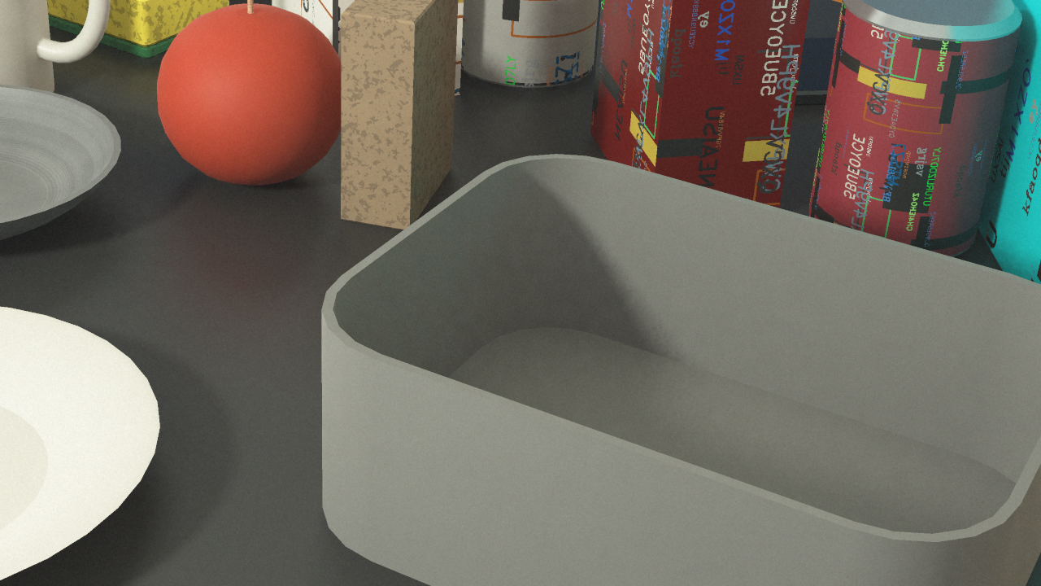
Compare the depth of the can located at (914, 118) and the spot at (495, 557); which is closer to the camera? the spot at (495, 557)
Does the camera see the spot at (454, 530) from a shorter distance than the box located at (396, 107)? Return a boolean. true
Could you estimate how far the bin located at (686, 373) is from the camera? roughly 642 mm
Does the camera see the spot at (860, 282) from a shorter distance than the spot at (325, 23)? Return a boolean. true
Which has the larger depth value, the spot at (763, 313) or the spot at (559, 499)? the spot at (763, 313)
